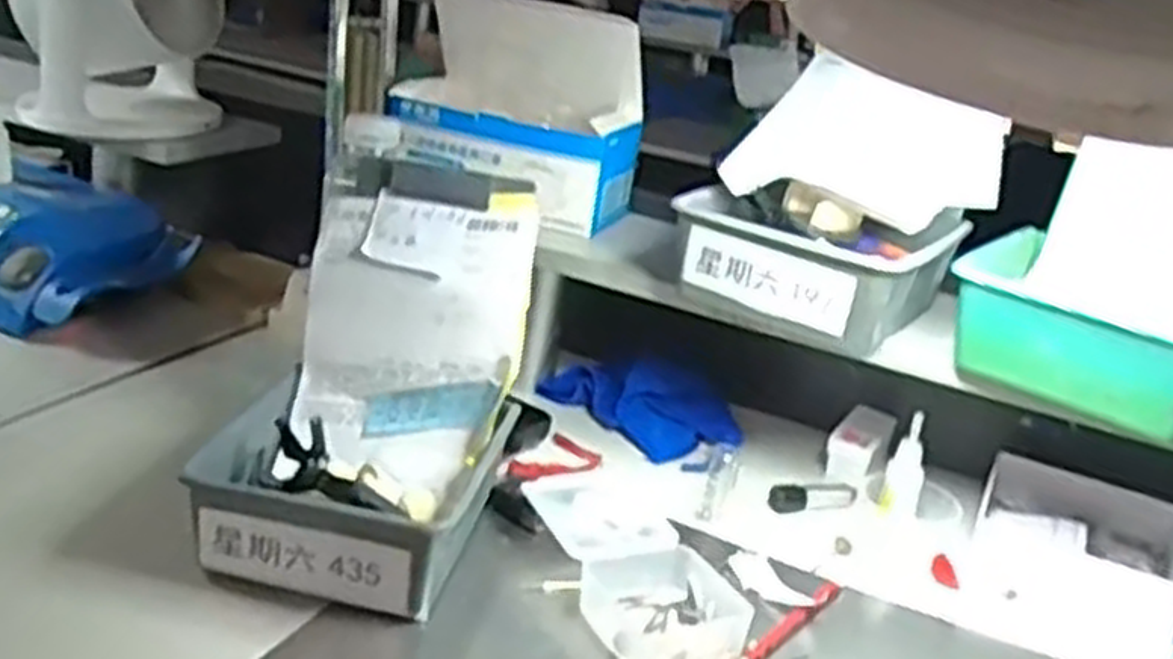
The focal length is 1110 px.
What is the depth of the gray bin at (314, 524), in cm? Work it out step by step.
Edges: (190, 458), (477, 524)
Physical size ≈ 17.7 cm
Apparent size = sqrt((477 - 190)^2 + (524 - 458)^2) = 294 px
Distance = focal length * physical size / apparent size = 1110 * 17.7 / 294 = 66.8 cm
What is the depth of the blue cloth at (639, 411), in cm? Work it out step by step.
Edges: (537, 386), (742, 441)
Physical size ≈ 16.9 cm
Apparent size = sqrt((742 - 537)^2 + (441 - 386)^2) = 212 px
Distance = focal length * physical size / apparent size = 1110 * 16.9 / 212 = 88.5 cm
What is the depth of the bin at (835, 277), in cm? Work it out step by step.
Edges: (671, 201), (970, 232)
Physical size ≈ 20.8 cm
Apparent size = sqrt((970 - 671)^2 + (232 - 201)^2) = 301 px
Distance = focal length * physical size / apparent size = 1110 * 20.8 / 301 = 76.7 cm
